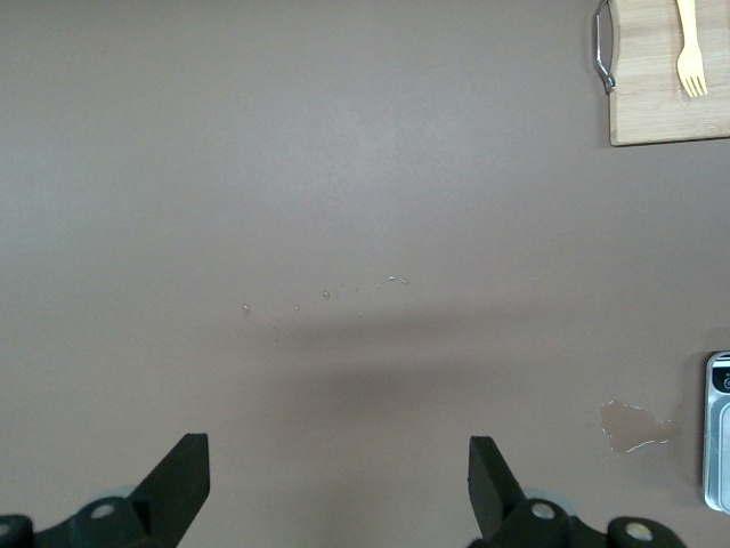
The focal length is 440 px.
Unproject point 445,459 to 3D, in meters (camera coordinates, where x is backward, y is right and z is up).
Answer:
(-0.576, 0.100, -0.236)

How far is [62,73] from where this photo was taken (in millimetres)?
524

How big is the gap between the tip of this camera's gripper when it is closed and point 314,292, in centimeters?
39.4

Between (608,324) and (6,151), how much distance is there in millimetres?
773

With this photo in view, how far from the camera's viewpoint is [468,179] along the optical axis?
52.4 centimetres

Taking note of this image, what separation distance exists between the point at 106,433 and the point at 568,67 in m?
0.740

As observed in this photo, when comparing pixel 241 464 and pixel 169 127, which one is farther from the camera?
pixel 241 464

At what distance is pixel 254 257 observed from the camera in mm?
548

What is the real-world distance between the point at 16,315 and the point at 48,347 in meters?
0.057

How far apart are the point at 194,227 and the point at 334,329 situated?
0.215 meters

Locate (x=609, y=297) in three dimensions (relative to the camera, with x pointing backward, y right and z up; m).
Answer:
(-0.537, 0.294, -0.023)

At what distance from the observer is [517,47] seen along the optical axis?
50.0 centimetres

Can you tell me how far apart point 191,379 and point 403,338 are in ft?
0.924

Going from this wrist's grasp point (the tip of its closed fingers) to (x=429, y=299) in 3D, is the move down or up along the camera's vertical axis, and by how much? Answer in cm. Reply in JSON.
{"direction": "up", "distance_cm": 3.7}

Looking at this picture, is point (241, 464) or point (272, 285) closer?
point (272, 285)

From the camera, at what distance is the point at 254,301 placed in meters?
0.556

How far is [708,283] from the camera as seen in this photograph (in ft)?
1.735

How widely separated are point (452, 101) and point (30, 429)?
697mm

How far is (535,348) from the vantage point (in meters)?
0.550

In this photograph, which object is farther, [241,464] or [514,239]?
[241,464]

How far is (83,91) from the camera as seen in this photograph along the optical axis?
20.73 inches

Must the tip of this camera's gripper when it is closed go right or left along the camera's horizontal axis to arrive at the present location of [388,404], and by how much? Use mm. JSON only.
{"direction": "right", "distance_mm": 36}

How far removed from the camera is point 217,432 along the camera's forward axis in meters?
0.584

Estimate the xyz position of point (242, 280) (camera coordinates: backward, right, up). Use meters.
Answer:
(-0.553, -0.158, -0.002)

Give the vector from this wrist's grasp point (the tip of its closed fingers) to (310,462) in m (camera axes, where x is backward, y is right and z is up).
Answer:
(-0.421, -0.066, -0.182)
